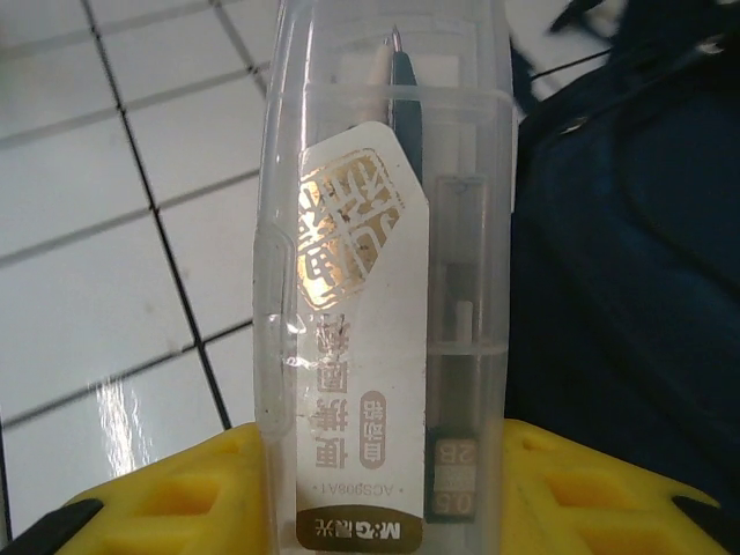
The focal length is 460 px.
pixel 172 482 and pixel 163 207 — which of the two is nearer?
pixel 172 482

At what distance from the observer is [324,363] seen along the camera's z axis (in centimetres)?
7.1

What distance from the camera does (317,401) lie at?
71 millimetres

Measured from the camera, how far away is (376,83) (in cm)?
7.8

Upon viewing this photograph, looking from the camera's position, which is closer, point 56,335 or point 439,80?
point 439,80

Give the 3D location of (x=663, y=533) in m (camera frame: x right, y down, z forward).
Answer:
(0.035, 0.030, 0.054)

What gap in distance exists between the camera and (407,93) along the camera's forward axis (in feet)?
0.257

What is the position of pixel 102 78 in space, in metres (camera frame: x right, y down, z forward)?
(-0.202, -0.155, 0.342)

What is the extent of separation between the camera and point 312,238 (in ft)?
0.242

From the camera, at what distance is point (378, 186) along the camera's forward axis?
0.243 ft

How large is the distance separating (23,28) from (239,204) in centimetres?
26.8

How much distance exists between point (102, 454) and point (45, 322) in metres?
0.084

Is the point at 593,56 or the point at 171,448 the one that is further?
the point at 593,56

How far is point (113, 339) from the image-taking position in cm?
24.2

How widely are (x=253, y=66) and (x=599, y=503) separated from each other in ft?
1.211

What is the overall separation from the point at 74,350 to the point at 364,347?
0.229m

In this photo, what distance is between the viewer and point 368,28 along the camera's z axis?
0.266 ft

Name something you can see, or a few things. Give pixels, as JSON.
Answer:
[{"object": "clear case", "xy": [387, 289]}, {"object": "backpack", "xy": [624, 266]}]
